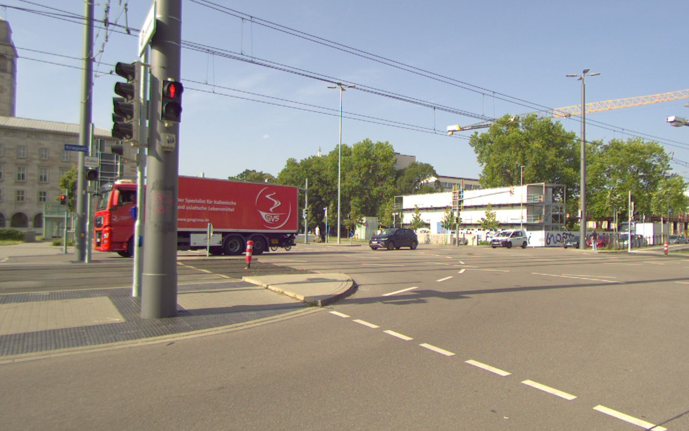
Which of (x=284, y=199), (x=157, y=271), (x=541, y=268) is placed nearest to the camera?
(x=157, y=271)

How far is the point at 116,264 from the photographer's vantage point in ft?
44.0

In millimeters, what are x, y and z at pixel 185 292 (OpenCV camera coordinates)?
(-2866, 1336, 8165)

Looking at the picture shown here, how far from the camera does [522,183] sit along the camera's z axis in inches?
2631

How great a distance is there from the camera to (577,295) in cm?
894

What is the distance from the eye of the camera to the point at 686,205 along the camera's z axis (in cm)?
5285

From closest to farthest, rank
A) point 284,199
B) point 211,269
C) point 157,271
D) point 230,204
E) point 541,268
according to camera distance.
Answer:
1. point 157,271
2. point 211,269
3. point 541,268
4. point 230,204
5. point 284,199

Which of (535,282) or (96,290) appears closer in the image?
(96,290)

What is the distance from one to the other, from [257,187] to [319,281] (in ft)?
51.2

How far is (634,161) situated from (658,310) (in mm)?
82848

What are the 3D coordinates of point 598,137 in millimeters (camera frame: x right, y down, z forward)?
(44807, -13182, 79738)

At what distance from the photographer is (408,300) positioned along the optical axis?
8024 millimetres

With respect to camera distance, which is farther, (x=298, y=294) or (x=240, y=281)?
(x=240, y=281)

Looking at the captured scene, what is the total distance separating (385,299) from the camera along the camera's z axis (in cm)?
811

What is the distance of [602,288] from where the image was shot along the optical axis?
1004 cm

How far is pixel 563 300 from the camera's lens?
834 cm

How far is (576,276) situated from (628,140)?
76087 mm

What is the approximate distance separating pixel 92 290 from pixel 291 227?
17272 mm

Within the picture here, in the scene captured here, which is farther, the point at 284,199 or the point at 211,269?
the point at 284,199

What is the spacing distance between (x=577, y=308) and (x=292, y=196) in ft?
63.2

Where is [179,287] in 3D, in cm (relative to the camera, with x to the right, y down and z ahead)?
(-314, 131, 862)

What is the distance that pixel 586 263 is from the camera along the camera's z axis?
56.7 ft

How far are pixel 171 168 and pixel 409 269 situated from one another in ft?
27.2
